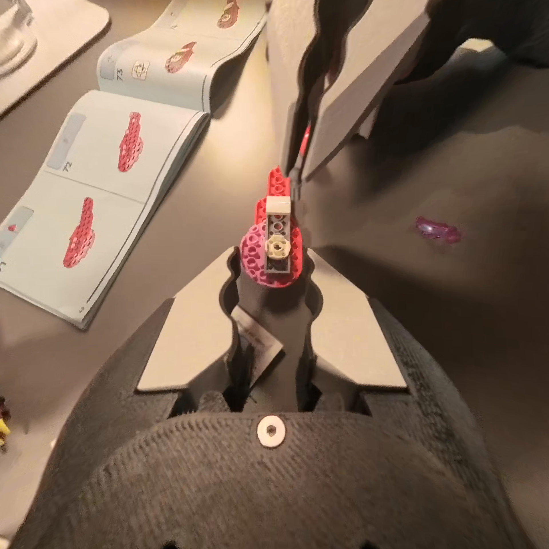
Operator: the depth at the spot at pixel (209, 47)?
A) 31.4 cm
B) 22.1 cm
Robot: B
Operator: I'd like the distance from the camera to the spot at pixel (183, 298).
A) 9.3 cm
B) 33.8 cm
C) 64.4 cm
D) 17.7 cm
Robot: A
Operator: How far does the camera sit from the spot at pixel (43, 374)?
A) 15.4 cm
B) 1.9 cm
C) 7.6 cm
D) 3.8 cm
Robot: A
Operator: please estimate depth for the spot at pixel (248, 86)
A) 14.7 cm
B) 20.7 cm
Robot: B
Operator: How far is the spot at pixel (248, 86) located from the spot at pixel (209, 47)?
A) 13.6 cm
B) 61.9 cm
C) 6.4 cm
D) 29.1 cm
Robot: C
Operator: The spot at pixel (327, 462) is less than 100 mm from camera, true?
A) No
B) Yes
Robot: B
